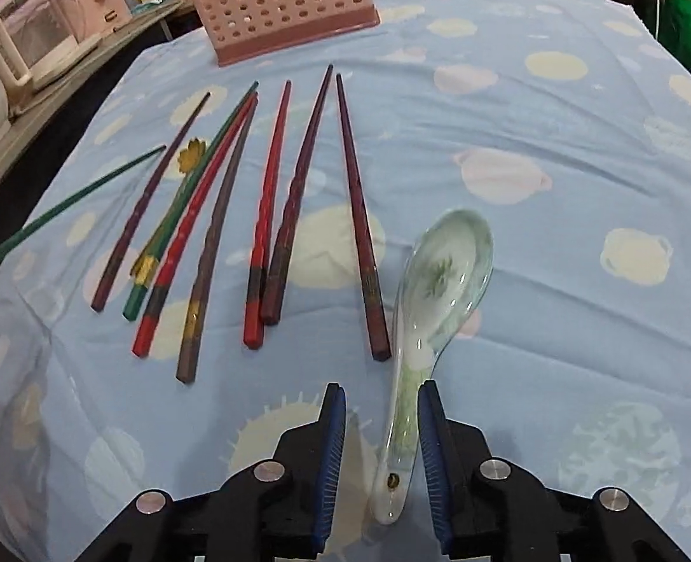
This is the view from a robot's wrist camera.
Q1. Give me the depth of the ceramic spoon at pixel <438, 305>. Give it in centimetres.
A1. 15.0 cm

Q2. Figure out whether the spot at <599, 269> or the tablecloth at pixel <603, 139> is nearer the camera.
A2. The spot at <599, 269>

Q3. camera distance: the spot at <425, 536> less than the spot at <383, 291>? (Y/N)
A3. Y

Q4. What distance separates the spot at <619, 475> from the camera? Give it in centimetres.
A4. 10.1 cm

